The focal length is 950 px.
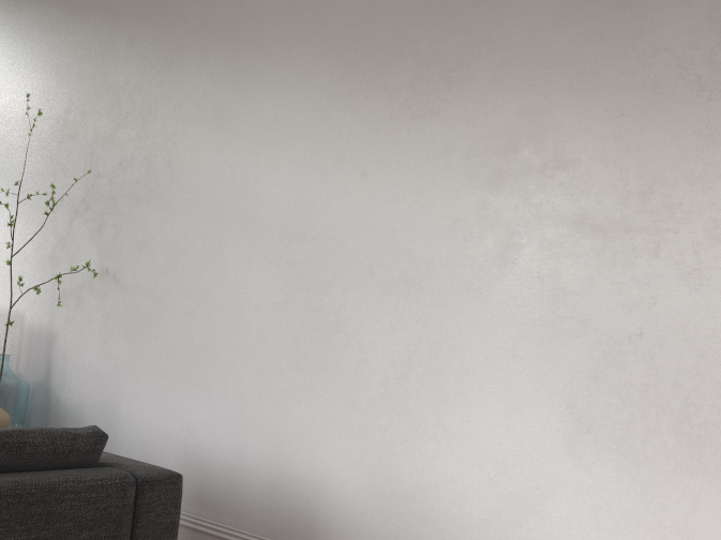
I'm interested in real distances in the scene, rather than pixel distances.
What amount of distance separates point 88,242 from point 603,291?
3.13m

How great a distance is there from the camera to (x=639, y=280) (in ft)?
11.0

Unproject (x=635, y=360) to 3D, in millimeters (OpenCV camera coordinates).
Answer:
(973, 320, 3338)

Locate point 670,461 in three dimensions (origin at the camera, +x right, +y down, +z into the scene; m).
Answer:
(1.06, 0.65, 3.22)

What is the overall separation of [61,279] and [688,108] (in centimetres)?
368

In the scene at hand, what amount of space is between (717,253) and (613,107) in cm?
68

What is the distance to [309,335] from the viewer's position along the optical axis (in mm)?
4303

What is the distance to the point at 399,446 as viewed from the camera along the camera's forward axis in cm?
393

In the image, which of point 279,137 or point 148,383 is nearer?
point 279,137

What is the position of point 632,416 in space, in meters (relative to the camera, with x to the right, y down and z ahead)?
(0.96, 0.51, 3.32)

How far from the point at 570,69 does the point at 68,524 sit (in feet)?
7.94

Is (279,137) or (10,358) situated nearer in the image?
(279,137)

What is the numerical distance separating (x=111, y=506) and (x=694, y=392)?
6.53ft

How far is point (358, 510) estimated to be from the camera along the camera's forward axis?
4.02 m

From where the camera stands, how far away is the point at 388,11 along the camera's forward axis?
4.22 m

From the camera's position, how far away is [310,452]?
4.22 metres

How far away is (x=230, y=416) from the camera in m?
4.55

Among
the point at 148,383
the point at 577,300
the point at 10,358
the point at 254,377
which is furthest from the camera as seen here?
the point at 10,358

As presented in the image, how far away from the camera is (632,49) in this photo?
3.48 m

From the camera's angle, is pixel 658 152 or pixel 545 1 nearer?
pixel 658 152

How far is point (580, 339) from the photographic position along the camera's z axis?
348cm

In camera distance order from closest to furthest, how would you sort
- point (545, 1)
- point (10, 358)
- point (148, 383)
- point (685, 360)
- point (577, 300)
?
point (685, 360), point (577, 300), point (545, 1), point (148, 383), point (10, 358)

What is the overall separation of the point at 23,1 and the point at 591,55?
4.06 m
